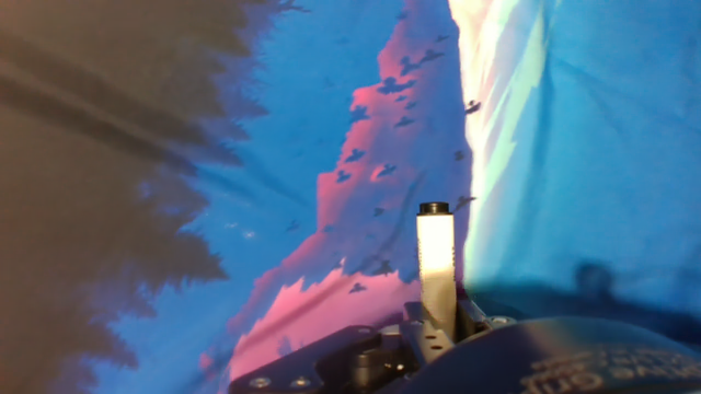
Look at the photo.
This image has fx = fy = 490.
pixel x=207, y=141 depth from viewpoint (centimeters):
38.5
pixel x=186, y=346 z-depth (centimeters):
36.7
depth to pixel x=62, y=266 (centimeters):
36.6
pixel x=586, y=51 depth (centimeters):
42.4
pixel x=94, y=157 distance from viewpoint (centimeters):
37.5
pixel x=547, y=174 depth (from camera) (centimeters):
40.5
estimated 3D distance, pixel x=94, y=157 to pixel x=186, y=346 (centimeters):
15.8
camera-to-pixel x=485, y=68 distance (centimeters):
41.2
